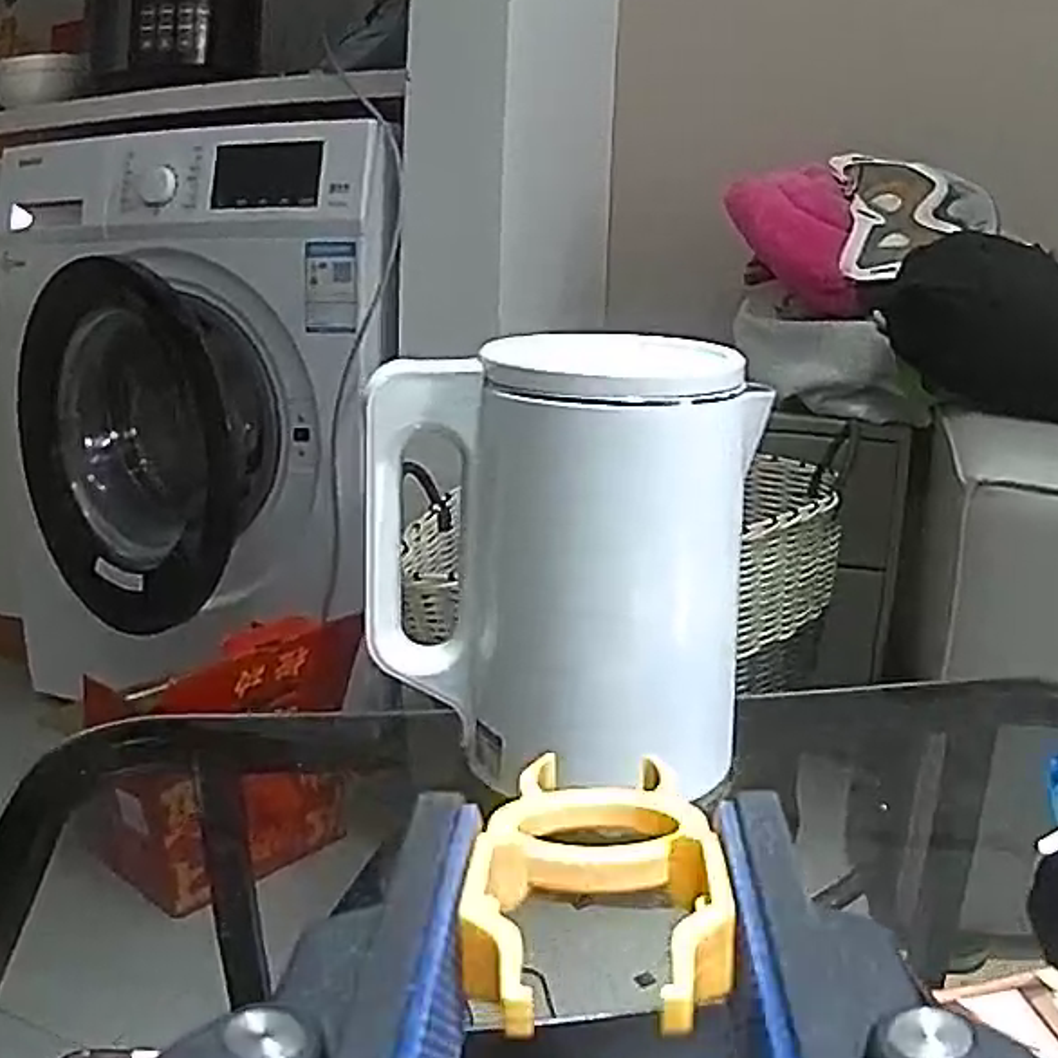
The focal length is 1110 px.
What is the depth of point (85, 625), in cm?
142.9
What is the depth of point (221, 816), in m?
0.532
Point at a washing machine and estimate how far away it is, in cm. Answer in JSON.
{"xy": [190, 286], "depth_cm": 127.9}
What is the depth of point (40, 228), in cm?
131.9
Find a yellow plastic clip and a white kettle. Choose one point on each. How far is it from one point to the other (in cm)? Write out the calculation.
Yellow plastic clip: pixel (540, 840), depth ≈ 13.2 cm
White kettle: pixel (602, 515), depth ≈ 50.9 cm
Difference across the image ≈ 4.8 cm
Depth difference = 50.9 - 13.2 = 37.7 cm
Total distance = √(difference across the image² + depth difference²) = √(4.8² + 37.7²) = 38.0 cm
